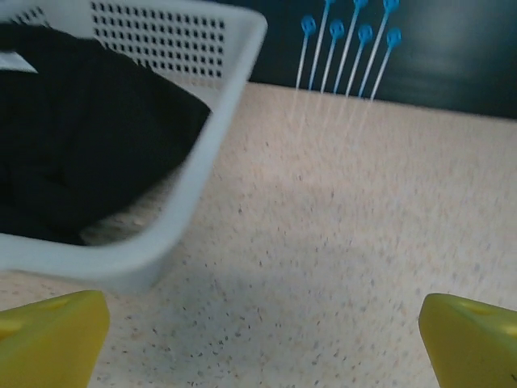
Is the gap between the fingertips and the black cloth at (95, 127) smaller than 0.1 meters? Yes or no? -> no
vertical distance from gripper axis to the basket at (203, 44) (tool frame), in m? Count up as positive. -> 0.061
If the gripper were to line up with the basket at (203, 44), would it shift left or right? -> left
Along the line the hand is pointing, how far ahead of the fingertips does the basket at (203, 44) lie, in m? -> 0.355
